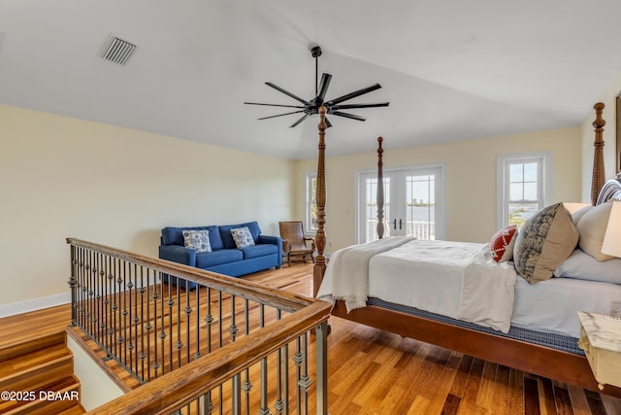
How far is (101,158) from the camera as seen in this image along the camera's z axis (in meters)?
3.94

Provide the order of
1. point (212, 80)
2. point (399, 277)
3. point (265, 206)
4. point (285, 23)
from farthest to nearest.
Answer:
point (265, 206) → point (212, 80) → point (285, 23) → point (399, 277)

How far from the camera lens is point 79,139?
3746mm

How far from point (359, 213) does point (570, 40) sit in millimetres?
4156

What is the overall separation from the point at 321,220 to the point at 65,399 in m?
2.95

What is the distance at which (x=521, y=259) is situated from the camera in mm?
1891

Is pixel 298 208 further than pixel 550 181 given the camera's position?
Yes

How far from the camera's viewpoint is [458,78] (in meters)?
3.30

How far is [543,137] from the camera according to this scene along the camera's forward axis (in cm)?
417

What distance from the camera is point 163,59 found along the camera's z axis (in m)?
3.23

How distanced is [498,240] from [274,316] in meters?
2.45

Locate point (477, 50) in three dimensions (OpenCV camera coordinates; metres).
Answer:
(1.57, -1.47, 2.65)

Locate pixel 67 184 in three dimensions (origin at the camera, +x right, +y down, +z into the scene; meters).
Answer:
(-3.12, -0.30, 3.64)

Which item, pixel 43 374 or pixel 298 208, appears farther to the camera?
pixel 298 208

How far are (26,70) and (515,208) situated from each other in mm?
6491

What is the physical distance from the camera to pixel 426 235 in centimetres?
524

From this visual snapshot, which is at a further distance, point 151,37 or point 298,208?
point 298,208

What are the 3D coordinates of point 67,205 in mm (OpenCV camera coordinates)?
(-3123, -25, 3639)

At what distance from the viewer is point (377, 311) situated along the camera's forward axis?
7.95 ft

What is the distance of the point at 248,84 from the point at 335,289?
303cm

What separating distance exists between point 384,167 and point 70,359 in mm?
5343

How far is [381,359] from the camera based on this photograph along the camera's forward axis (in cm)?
235

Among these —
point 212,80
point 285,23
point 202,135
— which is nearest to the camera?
point 285,23
